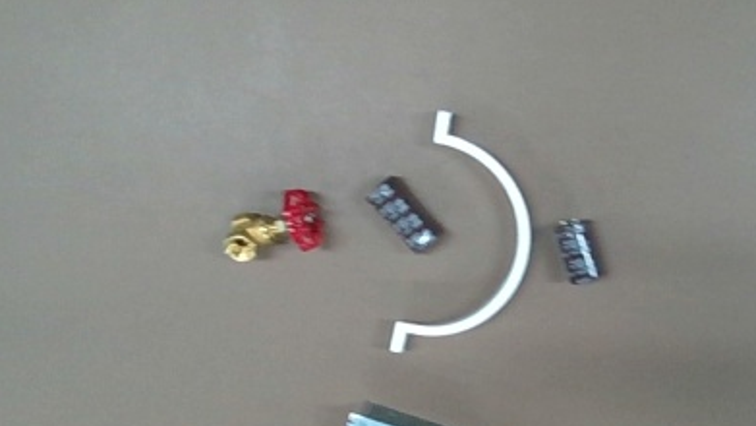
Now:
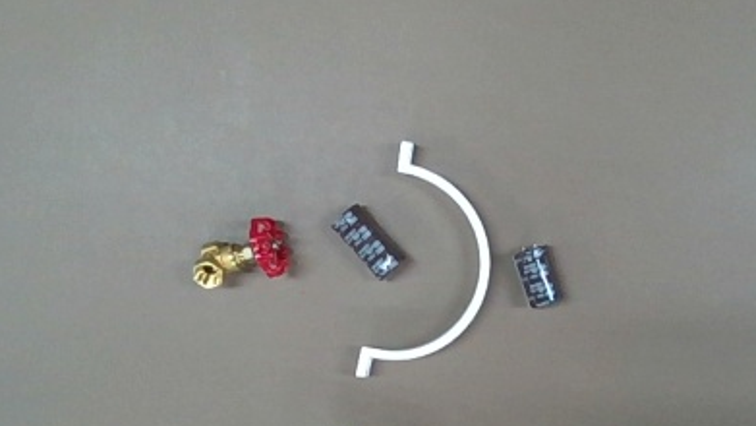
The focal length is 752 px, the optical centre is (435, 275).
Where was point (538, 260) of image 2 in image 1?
[579, 235]
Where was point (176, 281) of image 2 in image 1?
[207, 254]
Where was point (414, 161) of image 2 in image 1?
[452, 131]
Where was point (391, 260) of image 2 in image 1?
[428, 234]
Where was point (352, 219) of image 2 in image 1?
[388, 192]
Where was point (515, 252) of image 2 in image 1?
[555, 226]
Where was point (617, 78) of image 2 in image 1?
[666, 44]
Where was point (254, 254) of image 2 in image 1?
[287, 228]
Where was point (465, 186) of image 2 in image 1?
[503, 157]
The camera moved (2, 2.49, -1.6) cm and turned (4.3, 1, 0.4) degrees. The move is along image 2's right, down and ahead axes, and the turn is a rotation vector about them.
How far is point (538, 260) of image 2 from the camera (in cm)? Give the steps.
Match in image 1: (579, 235)
Lens distortion: small
Without the rotation = (579, 235) rotated by (-4.3, -1, -0.4) degrees = (565, 291)
Parallax in y = 291 - 260 = 31 px
Pixels from centre = 291 - 275 = 16 px
Depth = (focal length * move down - pixels from centre * move ahead) / parallax = (752 * 2.49 - 16 * (-1.6)) / 31 = (1872.48 - (-25.6)) / 31 = 1898.08 / 31 = 61.2 cm
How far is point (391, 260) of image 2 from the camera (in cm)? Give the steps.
Match in image 1: (428, 234)
Lens distortion: small
Without the rotation = (428, 234) rotated by (-4.3, -1, -0.4) degrees = (415, 291)
Parallax in y = 291 - 260 = 31 px
Pixels from centre = 291 - 275 = 16 px
Depth = (focal length * move down - pixels from centre * move ahead) / parallax = (752 * 2.49 - 16 * (-1.6)) / 31 = (1872.48 - (-25.6)) / 31 = 1898.08 / 31 = 61.2 cm
